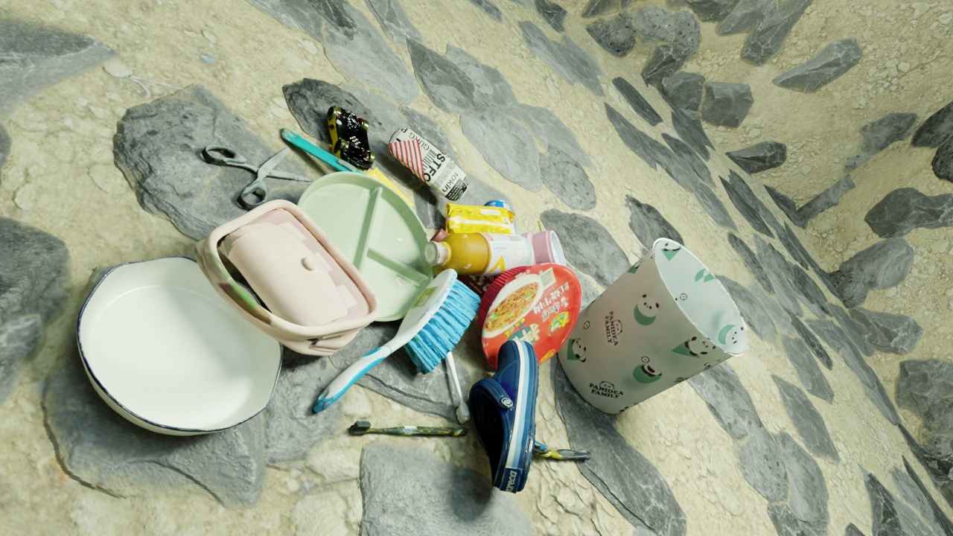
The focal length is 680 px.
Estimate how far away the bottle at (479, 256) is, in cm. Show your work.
Opposite edges: (424, 253), (534, 253)
Actual size across the view ≈ 16.9 cm
Apparent size = 534 - 424 = 110 px
Distance = focal length · actual size / apparent size = 680 · 16.9 / 110 = 104.5 cm
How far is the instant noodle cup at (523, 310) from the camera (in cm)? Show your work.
Opposite edges: (538, 263), (539, 363)
Actual size across the view ≈ 15.6 cm
Apparent size = √((539 - 538)² + (363 - 263)²) = 100 px
Distance = focal length · actual size / apparent size = 680 · 15.6 / 100 = 106.1 cm
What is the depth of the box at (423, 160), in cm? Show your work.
Opposite edges: (391, 135), (466, 190)
Actual size across the view ≈ 16.6 cm
Apparent size = √((466 - 391)² + (190 - 135)²) = 93 px
Distance = focal length · actual size / apparent size = 680 · 16.6 / 93 = 121.4 cm
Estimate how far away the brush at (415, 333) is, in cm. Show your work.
Opposite edges: (455, 271), (316, 412)
Actual size across the view ≈ 26.3 cm
Apparent size = √((455 - 316)² + (412 - 271)²) = 198 px
Distance = focal length · actual size / apparent size = 680 · 26.3 / 198 = 90.3 cm
